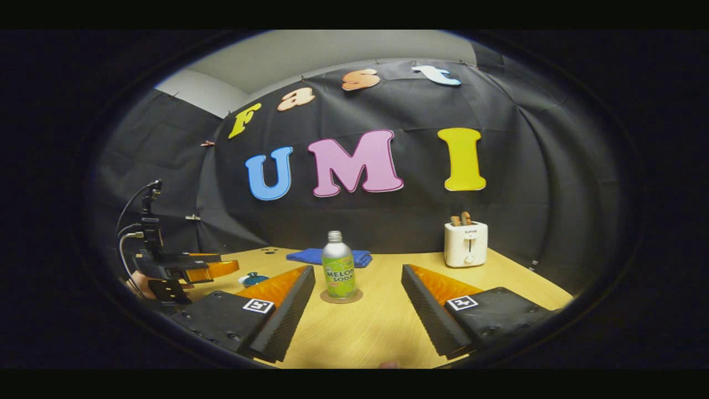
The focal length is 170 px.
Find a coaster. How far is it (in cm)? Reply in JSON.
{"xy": [342, 301], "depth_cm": 30.9}
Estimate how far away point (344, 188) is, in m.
0.657
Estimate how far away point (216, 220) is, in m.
0.692
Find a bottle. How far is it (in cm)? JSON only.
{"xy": [338, 272], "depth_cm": 31.5}
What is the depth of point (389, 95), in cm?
53.5
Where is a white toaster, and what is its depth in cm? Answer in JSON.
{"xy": [466, 244], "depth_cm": 40.4}
